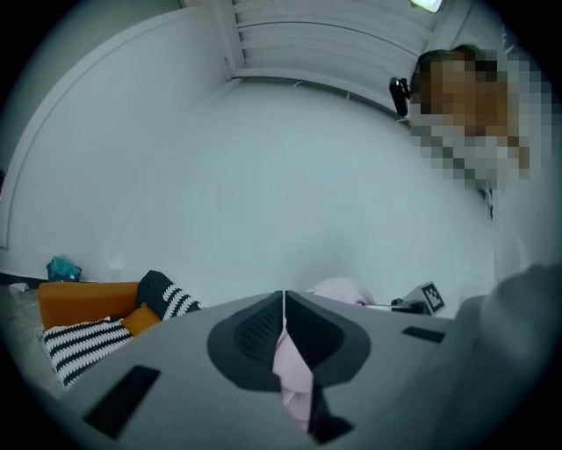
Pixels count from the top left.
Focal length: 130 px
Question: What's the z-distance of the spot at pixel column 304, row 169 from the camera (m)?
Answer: 0.761

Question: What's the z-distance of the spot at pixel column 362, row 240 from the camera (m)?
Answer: 0.653

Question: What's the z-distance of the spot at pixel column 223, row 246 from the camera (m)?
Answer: 0.643

